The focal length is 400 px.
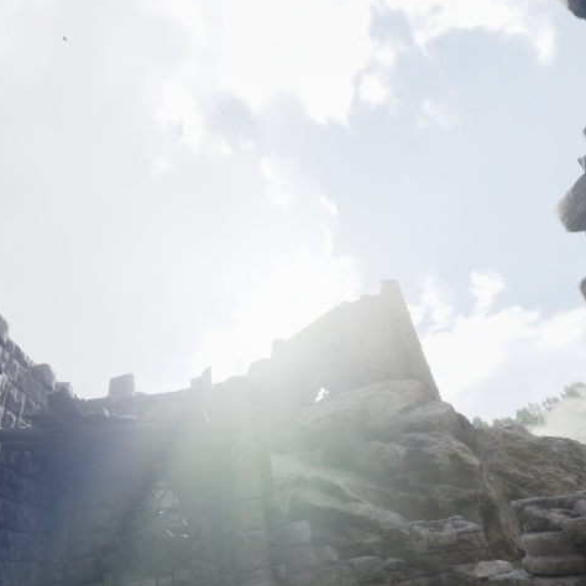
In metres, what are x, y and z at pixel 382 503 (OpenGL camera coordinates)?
(3.09, -7.39, -14.08)

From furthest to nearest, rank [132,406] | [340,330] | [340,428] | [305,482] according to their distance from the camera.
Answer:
[340,330] → [340,428] → [305,482] → [132,406]

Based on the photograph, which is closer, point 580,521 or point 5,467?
point 580,521

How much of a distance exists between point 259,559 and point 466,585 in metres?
4.35

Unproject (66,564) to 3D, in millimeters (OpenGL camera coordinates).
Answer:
(-4947, -5893, -8316)

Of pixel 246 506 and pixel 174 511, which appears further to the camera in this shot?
pixel 174 511

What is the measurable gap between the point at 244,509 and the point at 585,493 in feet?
21.2

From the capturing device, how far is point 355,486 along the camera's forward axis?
46.1 ft

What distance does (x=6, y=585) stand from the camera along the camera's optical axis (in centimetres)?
676

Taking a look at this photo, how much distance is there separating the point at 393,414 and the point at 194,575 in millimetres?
12440

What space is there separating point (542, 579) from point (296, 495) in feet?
28.3

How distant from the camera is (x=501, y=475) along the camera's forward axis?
1619 centimetres

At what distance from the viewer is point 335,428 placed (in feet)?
56.9

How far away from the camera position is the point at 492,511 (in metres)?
14.0

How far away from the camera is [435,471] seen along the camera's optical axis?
1459 centimetres

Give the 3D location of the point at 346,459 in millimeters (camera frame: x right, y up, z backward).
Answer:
(2210, -7010, -16850)

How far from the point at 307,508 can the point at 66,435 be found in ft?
28.0

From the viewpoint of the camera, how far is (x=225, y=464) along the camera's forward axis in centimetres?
909

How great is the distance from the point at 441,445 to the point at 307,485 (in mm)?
5364

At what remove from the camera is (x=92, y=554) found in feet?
28.1

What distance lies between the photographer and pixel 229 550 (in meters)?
8.75

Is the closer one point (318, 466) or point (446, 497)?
point (446, 497)

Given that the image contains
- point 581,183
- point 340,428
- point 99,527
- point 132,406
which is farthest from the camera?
point 340,428
